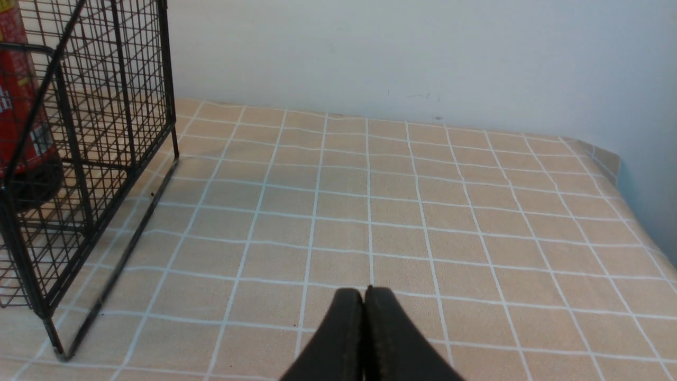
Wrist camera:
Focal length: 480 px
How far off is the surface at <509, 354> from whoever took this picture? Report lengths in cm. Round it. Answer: Close to 32 cm.
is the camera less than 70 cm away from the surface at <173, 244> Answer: yes
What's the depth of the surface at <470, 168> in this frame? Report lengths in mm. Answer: The camera is 518 mm from the surface at <470, 168>.
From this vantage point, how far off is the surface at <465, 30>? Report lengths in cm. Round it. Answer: Somewhere near 55 cm.
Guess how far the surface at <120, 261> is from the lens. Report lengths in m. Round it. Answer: Looks like 0.35 m.
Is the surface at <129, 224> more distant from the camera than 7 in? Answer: yes
